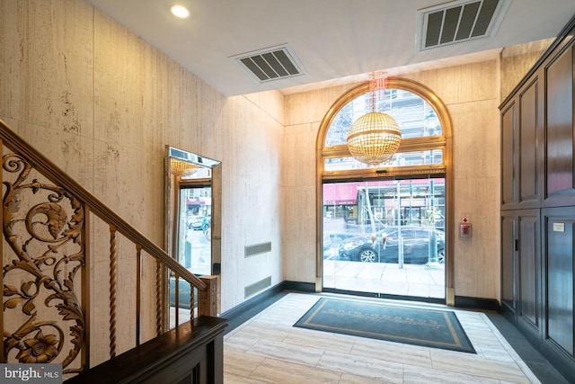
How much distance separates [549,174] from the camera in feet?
9.50

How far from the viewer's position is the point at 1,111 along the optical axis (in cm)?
183

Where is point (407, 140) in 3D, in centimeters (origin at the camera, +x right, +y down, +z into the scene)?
(222, -95, 516)

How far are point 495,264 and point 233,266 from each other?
4.25m

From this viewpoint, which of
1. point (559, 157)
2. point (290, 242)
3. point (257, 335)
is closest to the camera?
point (559, 157)

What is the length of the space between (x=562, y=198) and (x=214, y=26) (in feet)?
12.0

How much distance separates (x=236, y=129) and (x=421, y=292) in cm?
434

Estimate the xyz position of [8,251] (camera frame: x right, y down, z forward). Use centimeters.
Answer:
(-187, 40, 187)

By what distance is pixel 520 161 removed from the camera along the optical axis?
364 cm

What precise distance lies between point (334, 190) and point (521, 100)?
3149 millimetres

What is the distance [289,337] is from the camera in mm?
3598

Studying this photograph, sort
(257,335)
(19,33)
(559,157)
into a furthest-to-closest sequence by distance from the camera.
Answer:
(257,335), (559,157), (19,33)

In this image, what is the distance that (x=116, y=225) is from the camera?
4.76ft

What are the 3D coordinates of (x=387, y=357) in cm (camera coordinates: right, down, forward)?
(112, 184, 311)

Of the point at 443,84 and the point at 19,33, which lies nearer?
the point at 19,33

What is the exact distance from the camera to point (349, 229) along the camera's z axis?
5574 mm

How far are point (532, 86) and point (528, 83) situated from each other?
11cm

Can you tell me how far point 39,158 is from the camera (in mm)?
1185

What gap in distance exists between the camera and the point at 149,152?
9.53 ft

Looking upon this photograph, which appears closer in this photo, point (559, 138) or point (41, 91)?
point (41, 91)

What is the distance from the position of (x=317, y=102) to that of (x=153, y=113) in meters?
3.67

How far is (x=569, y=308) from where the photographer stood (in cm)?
257

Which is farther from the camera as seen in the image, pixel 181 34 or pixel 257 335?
pixel 257 335
